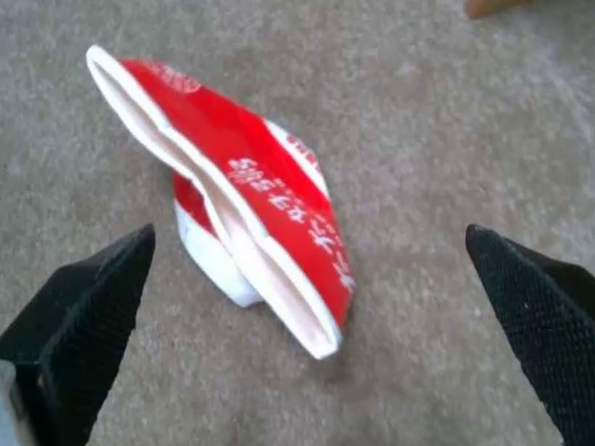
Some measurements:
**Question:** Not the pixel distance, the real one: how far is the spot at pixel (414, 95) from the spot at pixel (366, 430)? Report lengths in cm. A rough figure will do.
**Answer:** 20

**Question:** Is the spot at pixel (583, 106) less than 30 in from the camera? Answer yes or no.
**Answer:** yes

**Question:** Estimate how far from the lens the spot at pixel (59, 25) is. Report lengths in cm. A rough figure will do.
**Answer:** 27

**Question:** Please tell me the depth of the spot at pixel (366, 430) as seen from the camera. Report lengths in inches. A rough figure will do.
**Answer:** 9

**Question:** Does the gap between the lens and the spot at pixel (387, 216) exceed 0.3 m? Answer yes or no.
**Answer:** no

